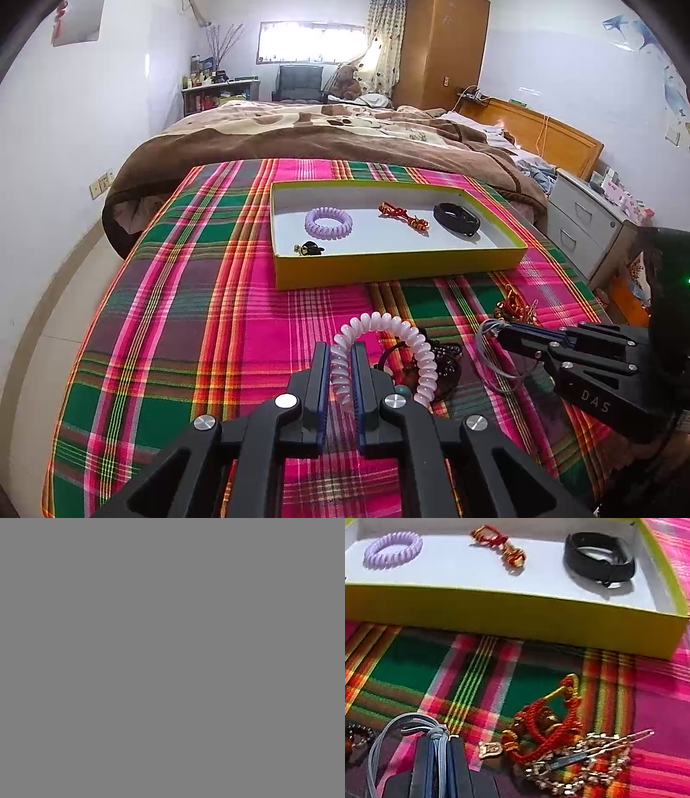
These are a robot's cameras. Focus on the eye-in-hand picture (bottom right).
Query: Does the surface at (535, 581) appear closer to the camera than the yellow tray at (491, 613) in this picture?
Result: no
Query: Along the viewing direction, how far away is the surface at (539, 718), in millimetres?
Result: Somewhere near 141 mm.
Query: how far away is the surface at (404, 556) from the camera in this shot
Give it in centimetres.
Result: It's about 24.5 cm away.
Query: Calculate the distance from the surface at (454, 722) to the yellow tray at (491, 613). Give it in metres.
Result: 0.064 m or so.
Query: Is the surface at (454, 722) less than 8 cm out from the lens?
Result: no
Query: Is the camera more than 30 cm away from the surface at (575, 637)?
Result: no
